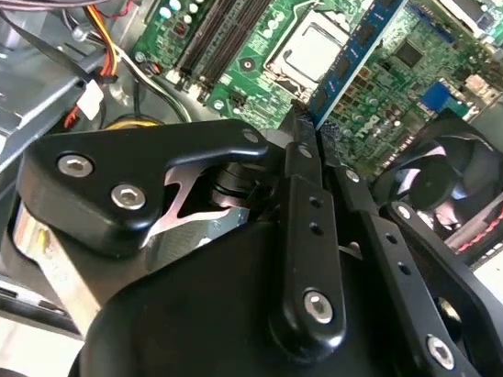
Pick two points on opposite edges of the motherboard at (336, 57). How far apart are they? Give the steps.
Real size ≈ 26.3 cm
Edges: (134, 57), (501, 57)
Size in pixels = 501 − 134 = 367 px
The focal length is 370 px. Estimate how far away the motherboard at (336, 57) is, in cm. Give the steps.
Distance = focal length × real size ÷ size in pixels = 370 × 26.3 ÷ 367 = 26.5 cm
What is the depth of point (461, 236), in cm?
21.0
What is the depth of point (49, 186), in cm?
6.6
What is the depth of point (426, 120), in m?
0.328
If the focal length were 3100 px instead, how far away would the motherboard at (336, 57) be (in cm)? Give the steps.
Distance = focal length × real size ÷ size in pixels = 3100 × 26.3 ÷ 367 = 222.2 cm
